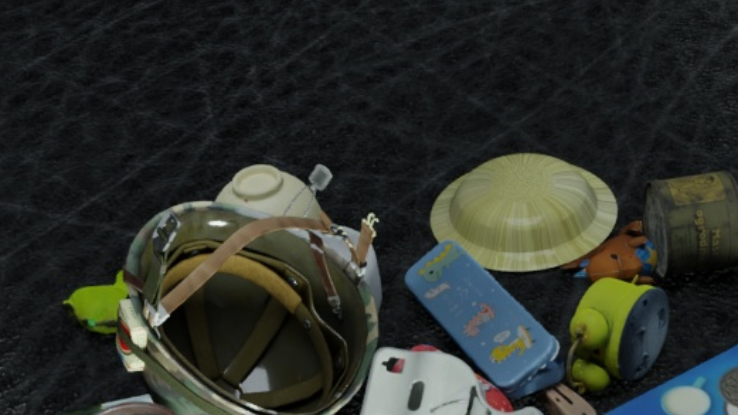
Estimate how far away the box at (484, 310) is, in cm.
112.9
